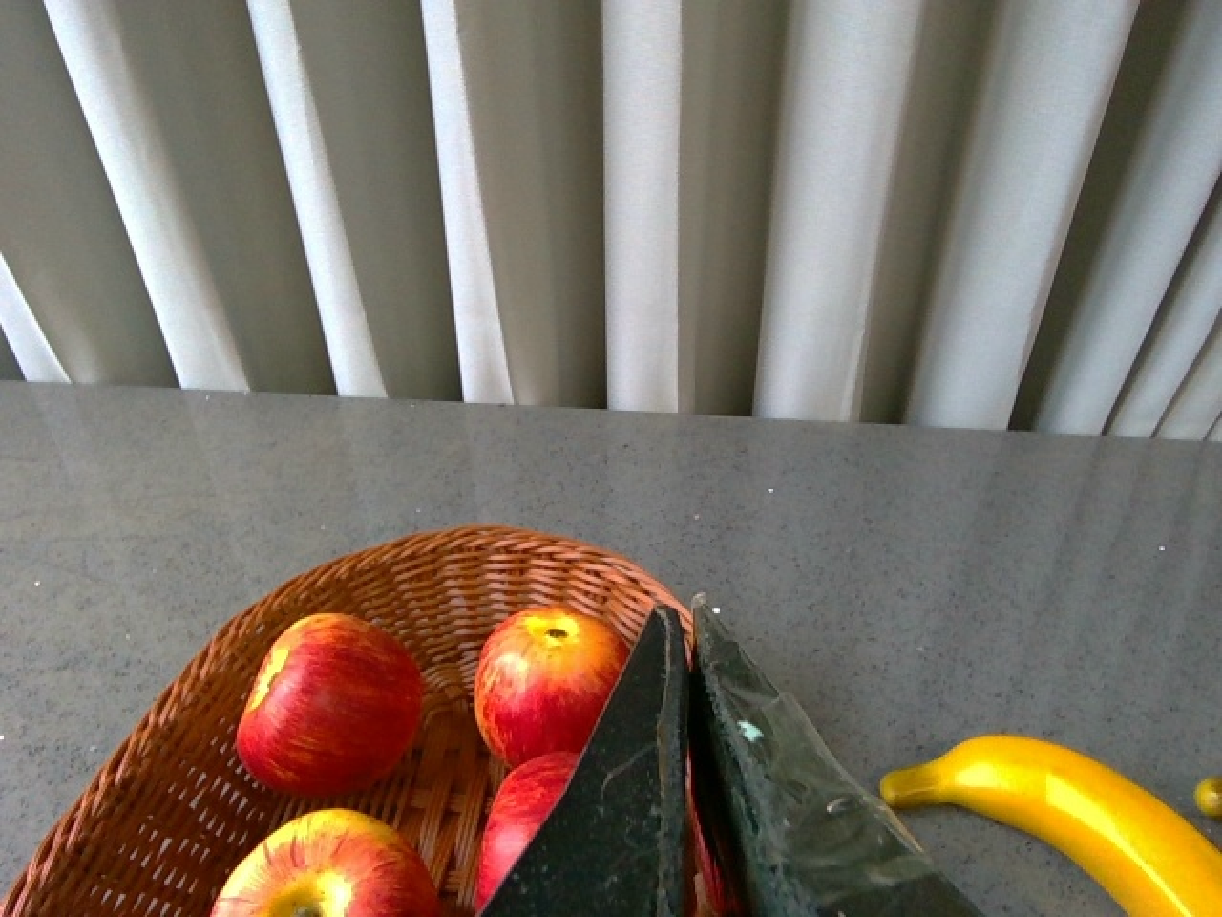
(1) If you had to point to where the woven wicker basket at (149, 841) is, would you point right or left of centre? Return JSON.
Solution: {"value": "left"}
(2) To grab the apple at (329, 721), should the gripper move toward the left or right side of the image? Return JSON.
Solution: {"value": "left"}
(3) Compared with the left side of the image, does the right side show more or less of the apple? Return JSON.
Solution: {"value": "less"}
